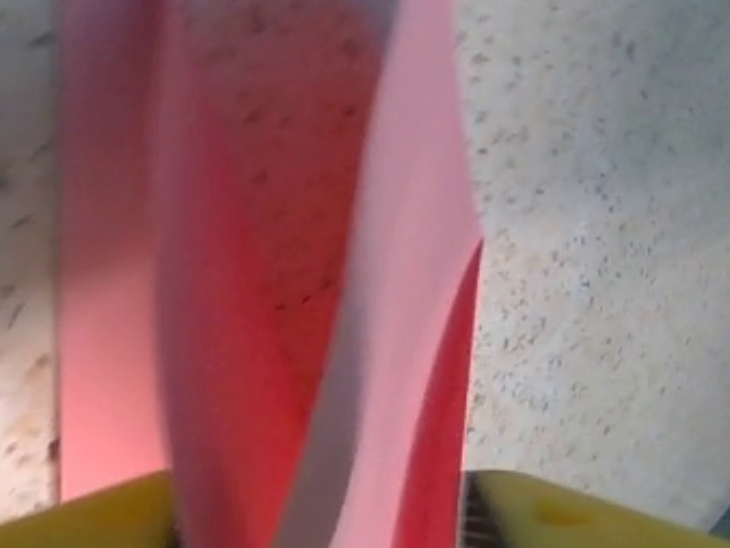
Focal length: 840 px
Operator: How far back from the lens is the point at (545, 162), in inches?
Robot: 8.0 in
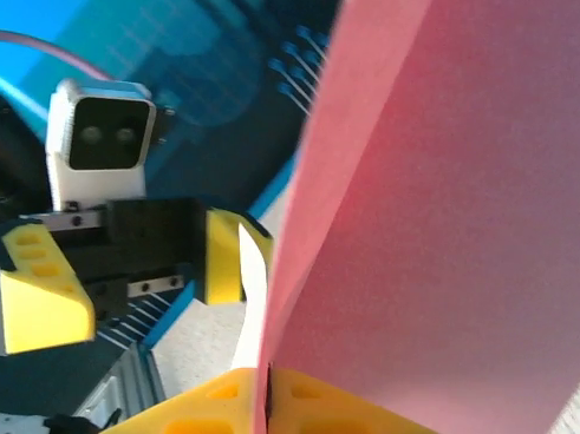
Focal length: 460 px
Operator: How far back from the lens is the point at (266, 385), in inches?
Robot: 3.1 in
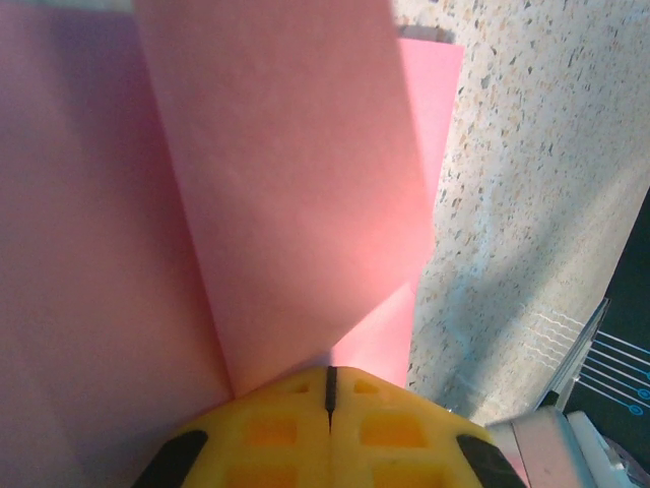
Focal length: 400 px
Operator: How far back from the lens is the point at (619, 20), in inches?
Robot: 6.2 in
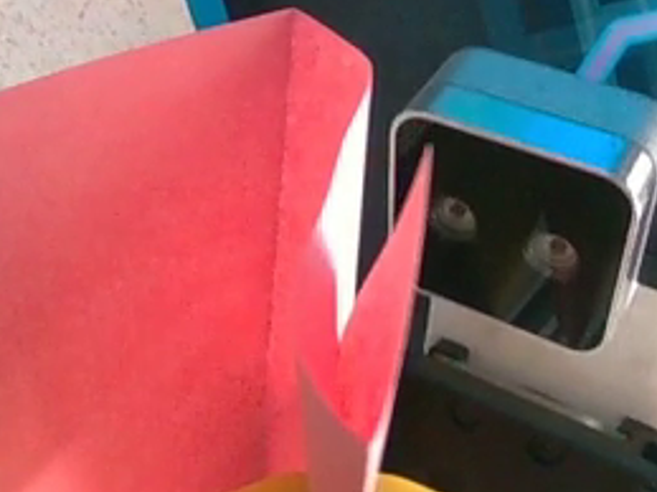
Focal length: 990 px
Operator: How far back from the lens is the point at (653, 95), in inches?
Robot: 25.3 in
